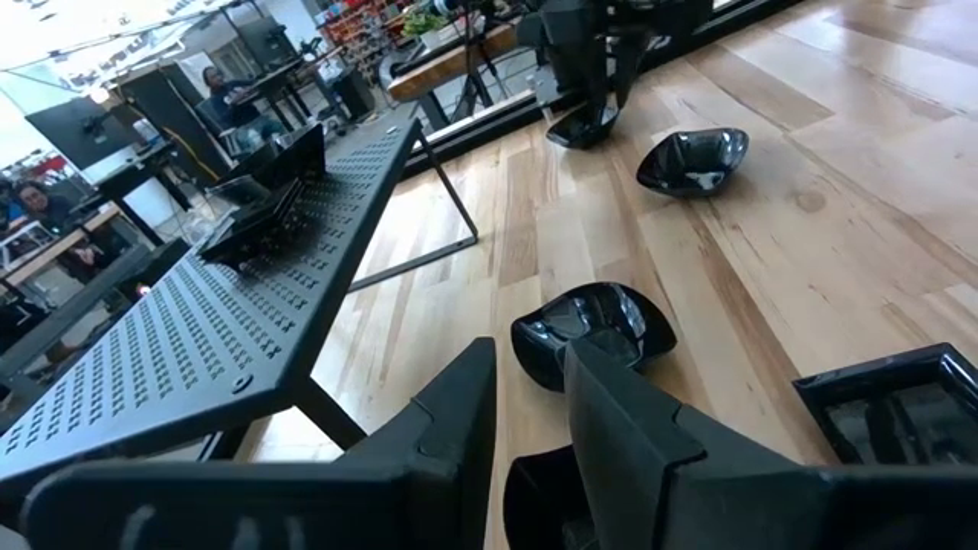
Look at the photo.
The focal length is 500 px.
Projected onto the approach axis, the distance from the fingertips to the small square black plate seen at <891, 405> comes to 81 mm.
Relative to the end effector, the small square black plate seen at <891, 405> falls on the right.
